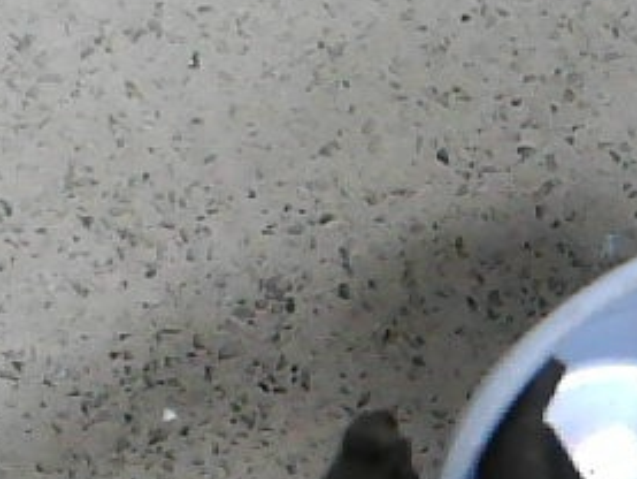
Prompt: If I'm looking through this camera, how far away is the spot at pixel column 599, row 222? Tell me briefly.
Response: I'd say 9 inches.

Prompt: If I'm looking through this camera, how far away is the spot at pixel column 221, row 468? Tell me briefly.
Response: I'd say 8 inches.

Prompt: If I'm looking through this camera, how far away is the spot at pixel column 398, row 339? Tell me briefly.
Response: I'd say 8 inches.

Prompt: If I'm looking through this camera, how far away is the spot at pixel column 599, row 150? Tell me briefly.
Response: I'd say 9 inches.

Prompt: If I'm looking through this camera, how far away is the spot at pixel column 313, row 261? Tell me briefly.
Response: I'd say 9 inches.

